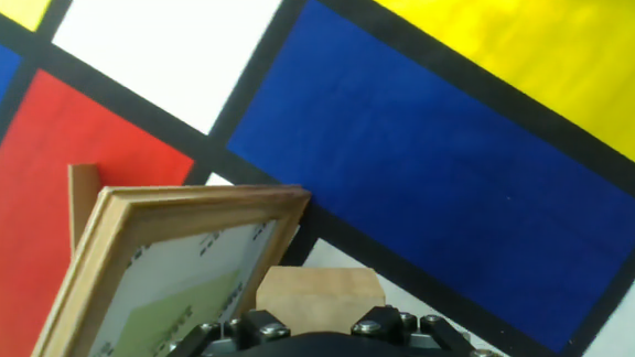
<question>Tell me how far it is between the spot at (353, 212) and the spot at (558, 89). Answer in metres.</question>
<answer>approx. 0.215 m</answer>
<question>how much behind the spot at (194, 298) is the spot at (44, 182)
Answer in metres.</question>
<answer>approx. 0.129 m</answer>
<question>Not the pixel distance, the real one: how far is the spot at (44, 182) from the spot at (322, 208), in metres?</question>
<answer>approx. 0.269 m</answer>
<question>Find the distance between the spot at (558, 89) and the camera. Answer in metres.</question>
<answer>approx. 0.443 m</answer>
